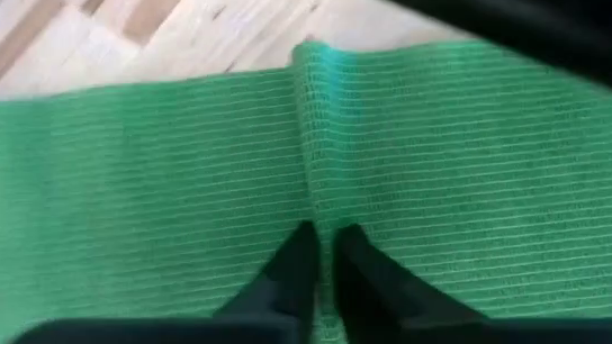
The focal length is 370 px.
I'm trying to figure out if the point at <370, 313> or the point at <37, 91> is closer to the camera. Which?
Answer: point at <370, 313>
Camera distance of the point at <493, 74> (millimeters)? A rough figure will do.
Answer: 108
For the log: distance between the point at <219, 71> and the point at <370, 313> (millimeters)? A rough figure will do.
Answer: 79
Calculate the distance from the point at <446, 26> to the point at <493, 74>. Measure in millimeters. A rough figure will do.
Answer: 20
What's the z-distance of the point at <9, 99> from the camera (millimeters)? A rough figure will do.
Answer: 106
